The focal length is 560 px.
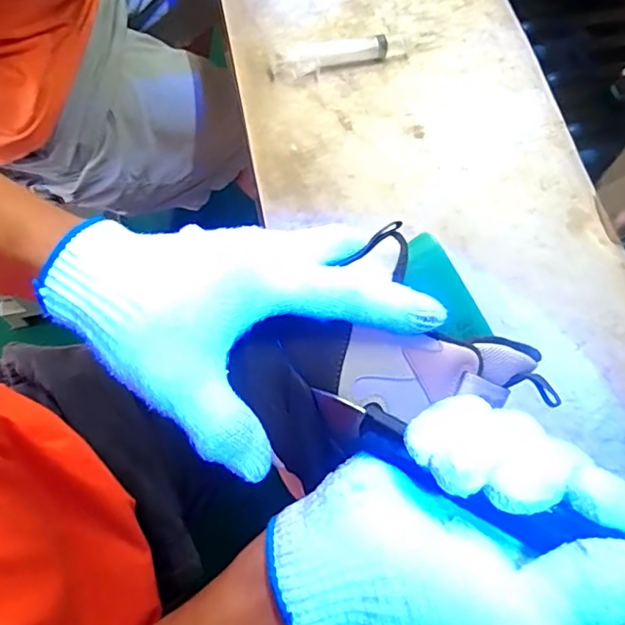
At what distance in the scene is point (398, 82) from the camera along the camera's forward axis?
53.8cm

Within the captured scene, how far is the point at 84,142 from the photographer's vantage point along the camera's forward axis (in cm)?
67.7

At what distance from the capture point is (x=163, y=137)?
2.360 feet

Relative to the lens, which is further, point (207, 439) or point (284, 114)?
point (284, 114)

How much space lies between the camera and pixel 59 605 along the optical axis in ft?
1.14

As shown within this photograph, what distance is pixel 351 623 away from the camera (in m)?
0.23

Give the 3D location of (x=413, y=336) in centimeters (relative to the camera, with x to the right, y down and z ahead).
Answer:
(5.1, 1.2, 28.7)

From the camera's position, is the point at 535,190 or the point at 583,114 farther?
the point at 583,114

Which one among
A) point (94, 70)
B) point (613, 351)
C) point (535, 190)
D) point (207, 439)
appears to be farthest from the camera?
point (94, 70)

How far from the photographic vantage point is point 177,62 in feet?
2.44

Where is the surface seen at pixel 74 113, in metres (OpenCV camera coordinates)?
(-0.291, -0.243, 0.659)

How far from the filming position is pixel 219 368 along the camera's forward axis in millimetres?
260

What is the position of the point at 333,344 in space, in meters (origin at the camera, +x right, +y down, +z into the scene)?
(0.011, 0.016, 0.283)

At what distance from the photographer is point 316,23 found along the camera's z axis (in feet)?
1.82

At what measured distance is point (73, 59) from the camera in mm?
641

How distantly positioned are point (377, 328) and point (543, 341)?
0.757 feet

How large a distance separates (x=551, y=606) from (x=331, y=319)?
0.14 m

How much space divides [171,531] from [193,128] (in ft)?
1.62

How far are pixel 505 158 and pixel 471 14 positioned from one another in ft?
0.59

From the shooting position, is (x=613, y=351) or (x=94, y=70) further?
(x=94, y=70)

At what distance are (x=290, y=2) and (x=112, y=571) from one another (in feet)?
1.81

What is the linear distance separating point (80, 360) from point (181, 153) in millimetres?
327

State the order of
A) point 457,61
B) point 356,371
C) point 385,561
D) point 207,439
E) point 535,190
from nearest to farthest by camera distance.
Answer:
point 385,561 < point 207,439 < point 356,371 < point 535,190 < point 457,61
